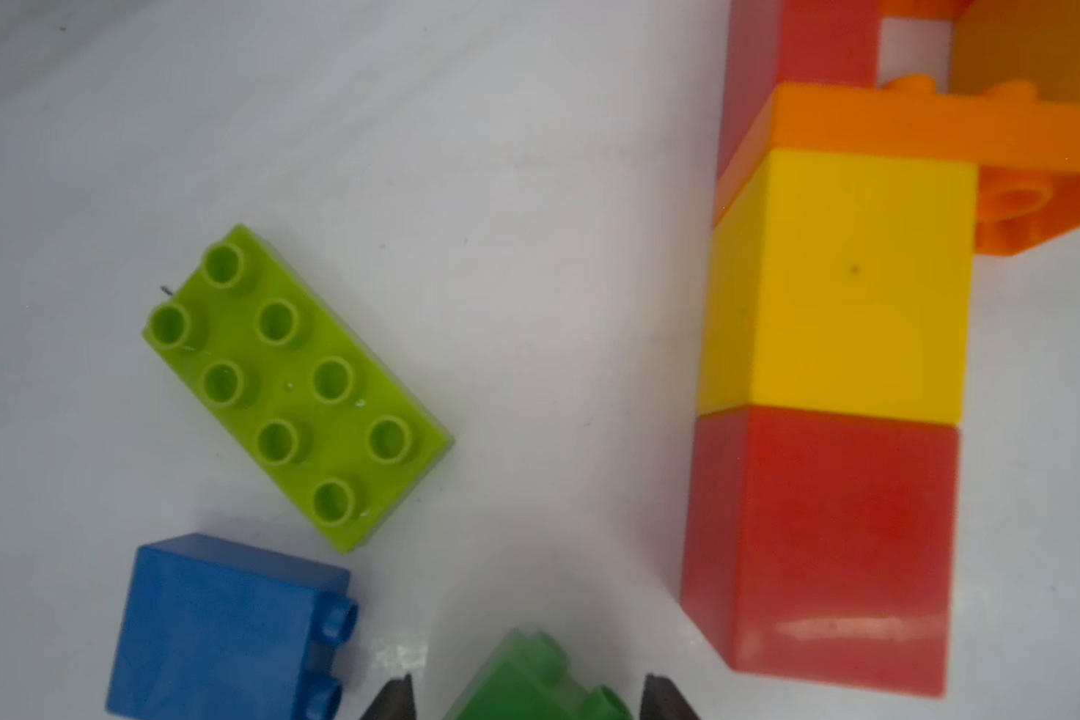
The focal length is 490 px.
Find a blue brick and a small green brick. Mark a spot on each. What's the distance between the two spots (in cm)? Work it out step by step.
Blue brick: pixel (240, 618), depth ≈ 9.6 cm
Small green brick: pixel (343, 438), depth ≈ 10.2 cm
Difference across the image ≈ 3.7 cm
Depth difference = 10.2 − 9.6 = 0.6 cm
Distance = √(difference across the image² + depth difference²) = √(3.7² + 0.6²) = 3.7 cm
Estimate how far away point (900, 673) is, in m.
0.074
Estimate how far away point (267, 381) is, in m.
0.104
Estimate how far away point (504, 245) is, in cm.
11.2
